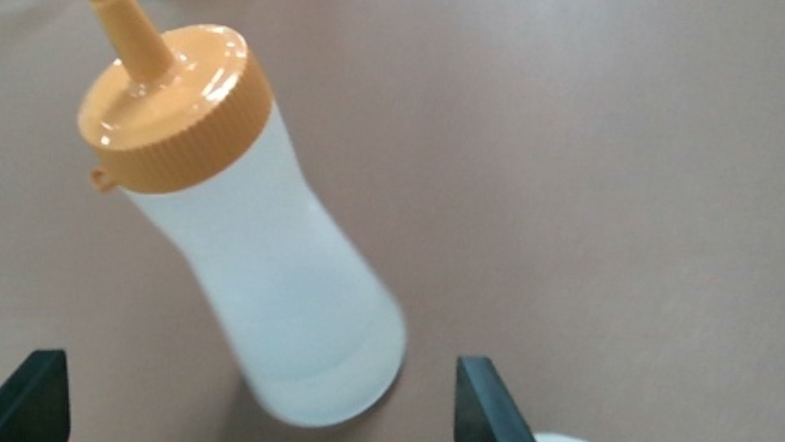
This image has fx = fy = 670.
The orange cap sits 6.9 centimeters from the gripper's fingertips.
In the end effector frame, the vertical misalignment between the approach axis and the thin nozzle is 8.2 centimeters up.
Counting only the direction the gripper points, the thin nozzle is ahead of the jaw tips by 2.3 centimeters.
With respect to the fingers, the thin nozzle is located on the left.
